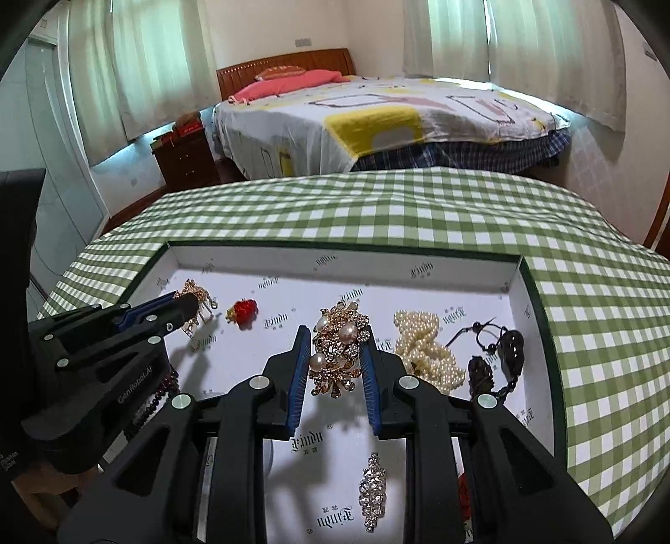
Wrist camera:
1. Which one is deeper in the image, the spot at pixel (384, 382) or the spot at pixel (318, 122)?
The spot at pixel (318, 122).
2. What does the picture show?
A black gripper with blue-lined fingertips holds an ornate pearl-and-rose-gold piece of jewelry over a white tray of other jewelry on a green checkered cloth, with a bed behind.
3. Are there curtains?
Yes, pale curtains hang over the windows.
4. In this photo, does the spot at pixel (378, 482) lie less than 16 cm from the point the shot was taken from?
Yes.
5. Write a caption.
A gripper picks up a piece of jewelry from a tray in a bedroom.
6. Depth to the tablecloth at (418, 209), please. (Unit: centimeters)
25.2 cm.
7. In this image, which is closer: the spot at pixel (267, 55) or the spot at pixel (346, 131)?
The spot at pixel (346, 131).
